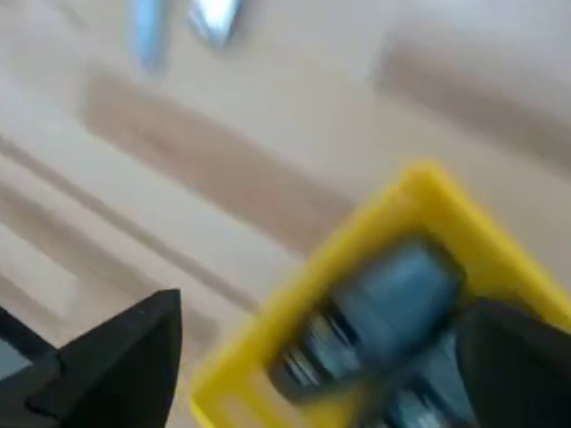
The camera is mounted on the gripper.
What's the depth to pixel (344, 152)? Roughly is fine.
26 cm

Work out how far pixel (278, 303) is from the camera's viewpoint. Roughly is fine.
28 cm

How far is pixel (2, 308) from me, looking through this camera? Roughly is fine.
35 cm

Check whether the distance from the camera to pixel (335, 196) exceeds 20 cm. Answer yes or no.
Yes

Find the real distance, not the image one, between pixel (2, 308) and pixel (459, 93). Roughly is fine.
32 cm

